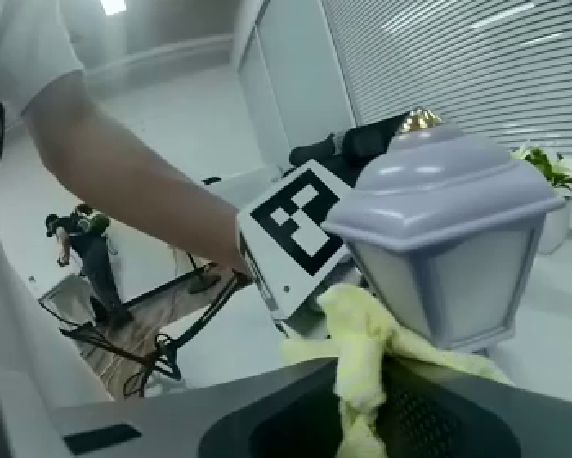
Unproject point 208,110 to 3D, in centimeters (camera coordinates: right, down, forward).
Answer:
(-110.3, -157.5, 327.0)

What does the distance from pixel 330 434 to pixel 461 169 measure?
0.110 metres

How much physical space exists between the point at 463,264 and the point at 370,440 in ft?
0.305

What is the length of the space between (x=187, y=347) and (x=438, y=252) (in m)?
0.405

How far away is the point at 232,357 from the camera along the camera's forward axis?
0.299 m

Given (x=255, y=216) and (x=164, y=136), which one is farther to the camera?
(x=164, y=136)

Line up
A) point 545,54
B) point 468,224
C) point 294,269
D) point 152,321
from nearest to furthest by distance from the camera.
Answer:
point 468,224 → point 294,269 → point 545,54 → point 152,321

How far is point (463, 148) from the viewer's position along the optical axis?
53 millimetres

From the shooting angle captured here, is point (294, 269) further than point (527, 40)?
No

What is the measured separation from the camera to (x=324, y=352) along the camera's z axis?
4.10 inches

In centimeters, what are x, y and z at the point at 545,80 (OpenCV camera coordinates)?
(66.6, -43.3, 37.0)

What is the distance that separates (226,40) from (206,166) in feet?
5.465

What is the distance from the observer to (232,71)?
3.272m

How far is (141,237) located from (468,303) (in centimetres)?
367.7

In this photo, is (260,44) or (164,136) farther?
(164,136)

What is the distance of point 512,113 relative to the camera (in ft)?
1.640

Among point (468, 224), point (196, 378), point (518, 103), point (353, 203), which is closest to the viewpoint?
point (468, 224)

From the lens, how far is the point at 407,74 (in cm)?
83.2

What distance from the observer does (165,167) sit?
22.3cm

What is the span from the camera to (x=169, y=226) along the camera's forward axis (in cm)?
21.5

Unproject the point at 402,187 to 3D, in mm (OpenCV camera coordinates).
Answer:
(30, -11, 59)

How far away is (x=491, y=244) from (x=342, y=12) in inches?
59.54

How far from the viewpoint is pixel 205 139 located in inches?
130.39
